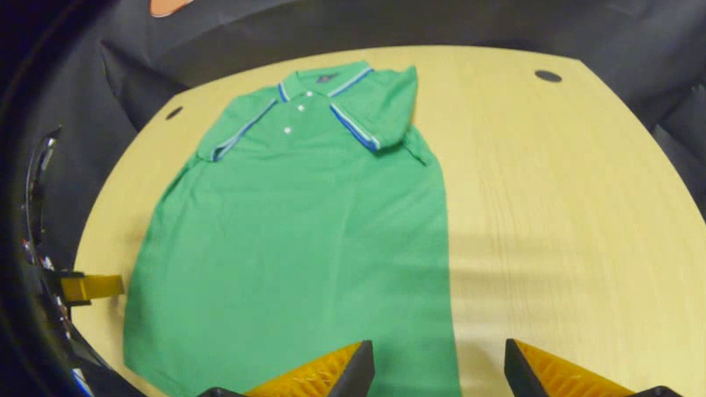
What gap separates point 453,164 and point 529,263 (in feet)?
0.452

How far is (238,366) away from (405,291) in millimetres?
162

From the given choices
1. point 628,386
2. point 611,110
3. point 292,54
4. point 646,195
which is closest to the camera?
point 628,386

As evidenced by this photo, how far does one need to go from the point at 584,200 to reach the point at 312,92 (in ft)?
1.417

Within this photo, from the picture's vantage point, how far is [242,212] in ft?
0.951

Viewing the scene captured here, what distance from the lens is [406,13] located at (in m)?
0.473

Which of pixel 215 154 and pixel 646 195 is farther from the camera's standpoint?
pixel 215 154

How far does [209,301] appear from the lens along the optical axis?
0.745 feet

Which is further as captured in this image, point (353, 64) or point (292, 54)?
point (292, 54)

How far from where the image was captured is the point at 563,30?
0.386 m

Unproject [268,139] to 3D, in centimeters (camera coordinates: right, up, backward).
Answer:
(-12.2, 9.2, -37.5)

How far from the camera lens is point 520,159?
0.260m

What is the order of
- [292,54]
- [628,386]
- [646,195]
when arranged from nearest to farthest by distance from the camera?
[628,386]
[646,195]
[292,54]

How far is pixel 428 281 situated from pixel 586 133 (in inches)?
12.22

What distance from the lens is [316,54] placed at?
600 millimetres

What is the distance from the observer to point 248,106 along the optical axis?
0.466 m

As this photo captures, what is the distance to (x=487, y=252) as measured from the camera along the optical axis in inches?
7.91

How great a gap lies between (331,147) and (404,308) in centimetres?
22.1

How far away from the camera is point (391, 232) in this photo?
0.233 metres

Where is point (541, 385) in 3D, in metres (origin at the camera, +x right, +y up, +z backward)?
(0.067, -0.083, -0.068)

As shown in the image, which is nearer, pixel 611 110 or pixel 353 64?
pixel 611 110

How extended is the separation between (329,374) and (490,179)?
235 millimetres

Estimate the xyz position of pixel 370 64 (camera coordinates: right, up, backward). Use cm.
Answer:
(1.5, 29.4, -49.7)
